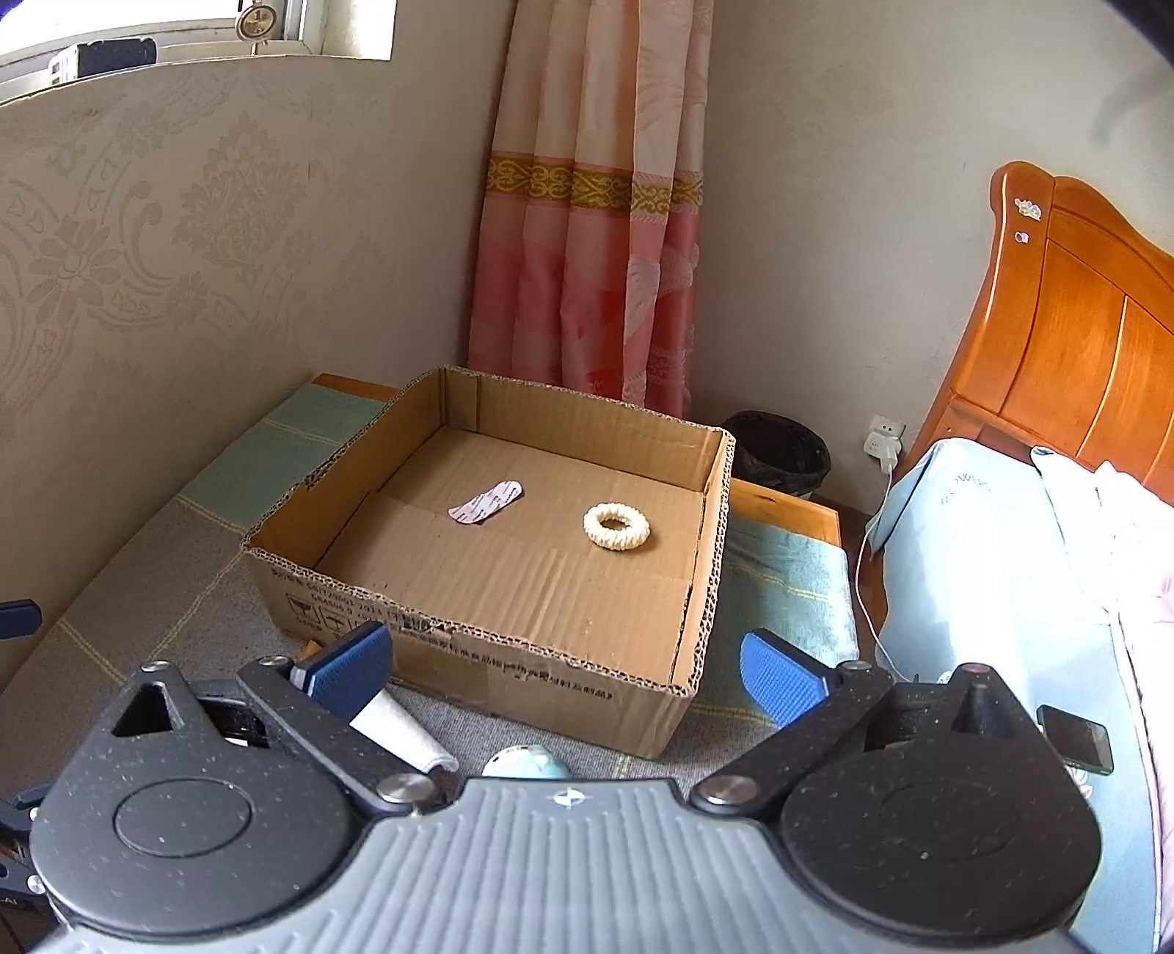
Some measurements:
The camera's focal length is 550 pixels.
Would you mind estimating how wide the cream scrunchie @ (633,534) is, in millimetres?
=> I'd put it at 47mm.
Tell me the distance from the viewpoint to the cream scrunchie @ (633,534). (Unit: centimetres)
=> Looks like 37.9cm.
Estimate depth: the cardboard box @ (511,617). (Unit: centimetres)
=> About 32.6cm.
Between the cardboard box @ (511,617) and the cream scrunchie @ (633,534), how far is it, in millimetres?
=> roughly 107mm
